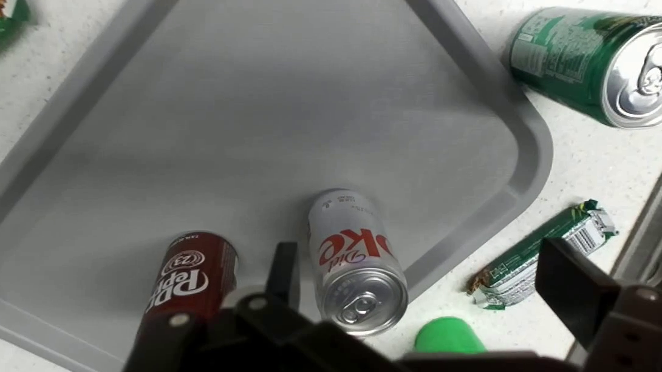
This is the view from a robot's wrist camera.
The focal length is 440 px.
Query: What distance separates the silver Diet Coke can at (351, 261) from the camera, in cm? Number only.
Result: 26.2
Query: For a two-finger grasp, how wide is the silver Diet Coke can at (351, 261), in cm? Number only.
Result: 5.3
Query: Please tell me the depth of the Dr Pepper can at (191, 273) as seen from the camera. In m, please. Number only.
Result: 0.296
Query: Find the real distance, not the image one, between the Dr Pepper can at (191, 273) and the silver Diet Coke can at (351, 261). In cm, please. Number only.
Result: 11.1
